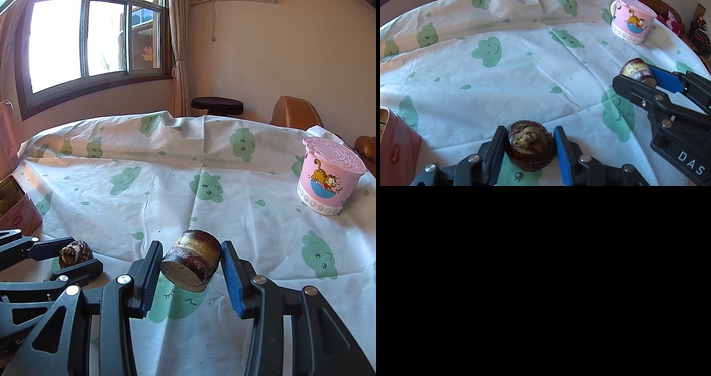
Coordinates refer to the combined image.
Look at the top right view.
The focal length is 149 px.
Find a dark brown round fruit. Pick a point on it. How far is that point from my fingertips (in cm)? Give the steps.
Where the fingertips would meet: pixel (529, 131), depth ≈ 13.1 cm
Dark brown round fruit: pixel (530, 149), depth ≈ 9.7 cm
Forward = object depth − fingertip depth = 9.7 − 13.1 = -3.4 cm
Right of the fingertips ≈ 0.1 cm
Down from the fingertips ≈ 0.4 cm
Total distance = √(forward² + right² + down²) = √((-3.4)² + 0.1² + 0.4²) = 3.4 cm
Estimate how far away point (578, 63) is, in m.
0.18
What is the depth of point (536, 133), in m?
0.10
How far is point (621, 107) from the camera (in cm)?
14.1
